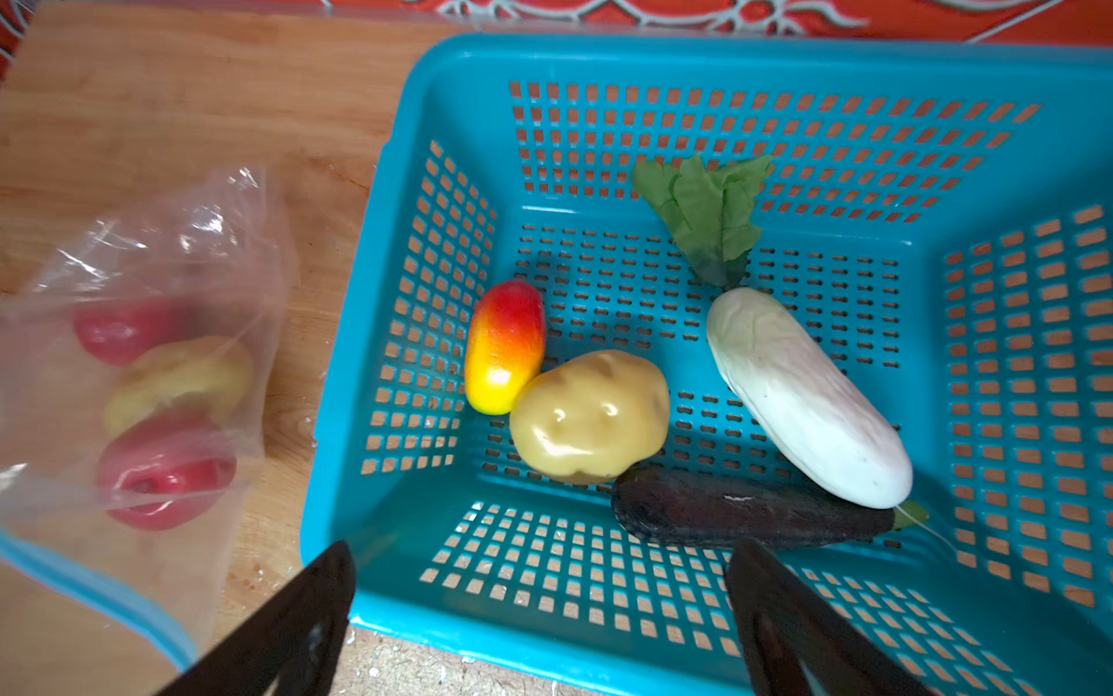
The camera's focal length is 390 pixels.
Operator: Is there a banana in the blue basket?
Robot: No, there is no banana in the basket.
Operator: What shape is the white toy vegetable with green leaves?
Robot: It is long and roughly cylindrical, with a rounded end.
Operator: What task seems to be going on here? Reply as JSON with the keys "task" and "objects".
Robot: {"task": "moving toy produce between a basket and a clear plastic bag", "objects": ["toy fruit and vegetables", "blue basket", "clear plastic bag"]}
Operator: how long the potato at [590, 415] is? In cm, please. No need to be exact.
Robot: About 9 cm
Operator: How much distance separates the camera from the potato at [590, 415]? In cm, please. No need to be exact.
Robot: About 21 cm
